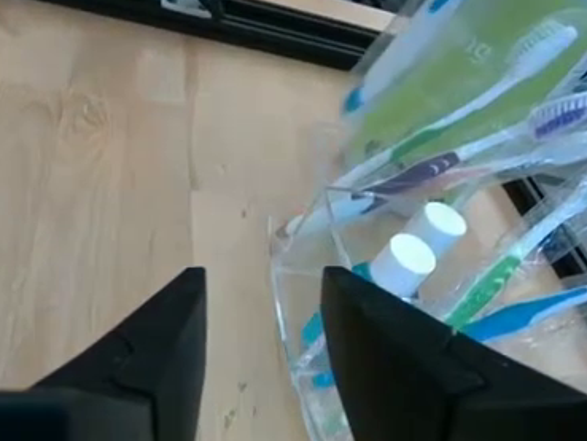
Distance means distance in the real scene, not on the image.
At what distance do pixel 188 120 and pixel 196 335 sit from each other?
0.334 metres

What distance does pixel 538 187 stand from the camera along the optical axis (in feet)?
1.588

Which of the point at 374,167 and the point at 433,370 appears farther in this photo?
the point at 374,167

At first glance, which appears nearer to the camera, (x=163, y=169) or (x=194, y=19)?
(x=163, y=169)

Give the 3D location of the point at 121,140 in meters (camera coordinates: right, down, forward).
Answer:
(-0.123, -0.057, 0.352)

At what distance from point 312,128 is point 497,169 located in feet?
0.691

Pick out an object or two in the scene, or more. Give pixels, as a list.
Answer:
- cup (450,292)

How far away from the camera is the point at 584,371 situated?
0.385 meters

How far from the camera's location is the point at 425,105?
0.343 metres

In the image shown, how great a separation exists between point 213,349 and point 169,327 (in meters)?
0.212

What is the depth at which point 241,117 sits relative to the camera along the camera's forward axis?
0.425 meters

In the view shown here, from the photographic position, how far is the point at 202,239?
32.4cm

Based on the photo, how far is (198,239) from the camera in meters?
0.322

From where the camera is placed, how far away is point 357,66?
547mm

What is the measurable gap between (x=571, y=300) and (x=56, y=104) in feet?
1.079

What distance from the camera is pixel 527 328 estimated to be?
242 millimetres

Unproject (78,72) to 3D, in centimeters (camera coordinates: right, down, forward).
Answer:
(-16.9, -11.7, 38.1)

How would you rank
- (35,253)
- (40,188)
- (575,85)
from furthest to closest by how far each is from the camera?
1. (575,85)
2. (40,188)
3. (35,253)
